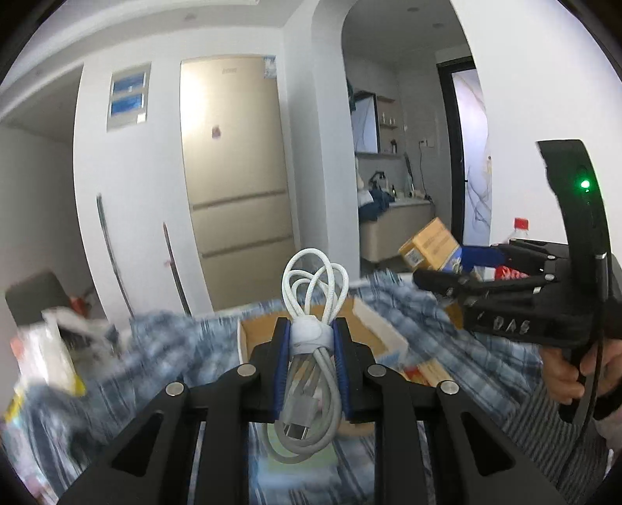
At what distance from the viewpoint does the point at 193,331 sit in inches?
17.95

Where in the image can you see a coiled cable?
(311,343)

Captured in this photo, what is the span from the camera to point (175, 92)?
1216mm

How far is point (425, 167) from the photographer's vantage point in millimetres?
2018

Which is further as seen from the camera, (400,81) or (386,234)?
(400,81)

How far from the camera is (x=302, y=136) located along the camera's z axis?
152.6cm

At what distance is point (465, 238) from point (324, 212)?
1353 millimetres

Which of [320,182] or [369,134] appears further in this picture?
[369,134]

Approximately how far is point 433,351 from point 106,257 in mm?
1904

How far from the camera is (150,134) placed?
123.0 cm

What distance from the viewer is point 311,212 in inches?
65.36

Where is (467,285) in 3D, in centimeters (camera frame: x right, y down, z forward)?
(10.3, 2.1, 13.3)

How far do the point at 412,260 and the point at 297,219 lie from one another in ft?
5.693

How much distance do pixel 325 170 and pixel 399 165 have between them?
3.836 ft

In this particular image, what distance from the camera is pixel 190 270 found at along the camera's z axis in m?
1.576

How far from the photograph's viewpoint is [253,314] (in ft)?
1.671

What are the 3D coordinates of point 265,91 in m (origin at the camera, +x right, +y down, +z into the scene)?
(-0.239, -0.862, 1.055)
